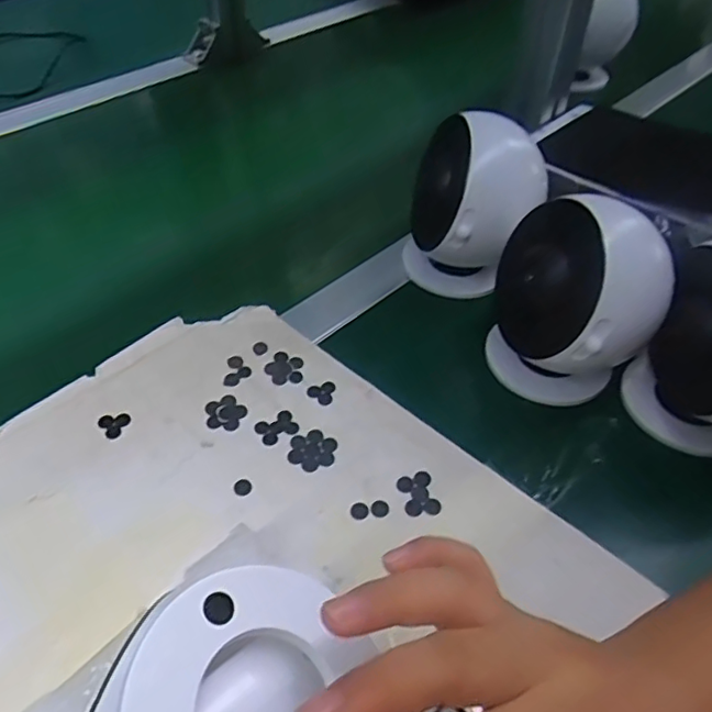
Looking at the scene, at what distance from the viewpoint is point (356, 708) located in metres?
0.17

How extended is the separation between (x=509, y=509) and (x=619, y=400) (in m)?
0.12

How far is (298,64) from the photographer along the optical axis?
3.195 feet

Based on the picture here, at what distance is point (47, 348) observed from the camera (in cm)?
121.3

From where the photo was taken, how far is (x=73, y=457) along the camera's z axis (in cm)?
38.0

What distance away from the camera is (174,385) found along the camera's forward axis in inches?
16.55

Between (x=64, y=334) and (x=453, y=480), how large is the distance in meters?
1.04

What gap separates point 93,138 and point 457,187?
89.7 centimetres

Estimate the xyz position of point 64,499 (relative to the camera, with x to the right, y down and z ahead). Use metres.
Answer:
(-0.167, 0.082, 0.363)

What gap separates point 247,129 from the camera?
92.1 centimetres

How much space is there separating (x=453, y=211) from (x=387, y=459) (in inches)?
6.90

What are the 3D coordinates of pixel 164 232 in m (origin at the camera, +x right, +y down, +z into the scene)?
(-0.339, -0.219, 1.123)

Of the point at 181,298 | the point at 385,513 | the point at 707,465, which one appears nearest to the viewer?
the point at 385,513

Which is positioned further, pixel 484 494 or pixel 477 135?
pixel 477 135

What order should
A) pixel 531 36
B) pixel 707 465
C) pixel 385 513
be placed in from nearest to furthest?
pixel 385 513 → pixel 707 465 → pixel 531 36

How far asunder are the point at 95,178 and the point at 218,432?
907mm

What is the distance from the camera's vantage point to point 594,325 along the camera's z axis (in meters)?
0.35

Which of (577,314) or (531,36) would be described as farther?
(531,36)

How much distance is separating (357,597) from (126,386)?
0.28m

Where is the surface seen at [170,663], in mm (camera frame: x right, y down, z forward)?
(-53, 88, 181)

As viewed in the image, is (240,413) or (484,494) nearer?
(484,494)

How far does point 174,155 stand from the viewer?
1075 mm

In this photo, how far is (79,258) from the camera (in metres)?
1.18
